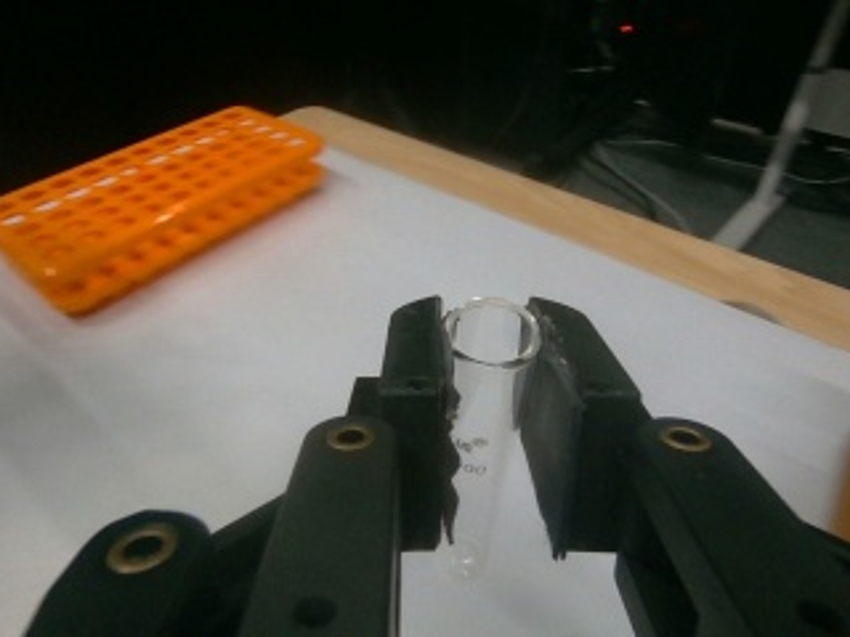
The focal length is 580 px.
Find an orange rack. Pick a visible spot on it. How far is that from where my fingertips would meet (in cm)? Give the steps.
Where the fingertips would meet: pixel (472, 351), depth: about 11.2 cm
Orange rack: pixel (104, 224), depth: about 39.4 cm
Ahead = object depth - fingertip depth = 39.4 - 11.2 = 28.2 cm
Right of the fingertips: about -23.0 cm
Down from the fingertips: about -7.1 cm
Total distance = sqrt(ahead^2 + right^2 + down^2) = sqrt(28.2^2 + (-23.0)^2 + (-7.1)^2) = 37.1 cm
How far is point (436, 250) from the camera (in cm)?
44.0
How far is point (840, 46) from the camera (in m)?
1.390
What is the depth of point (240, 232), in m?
0.467
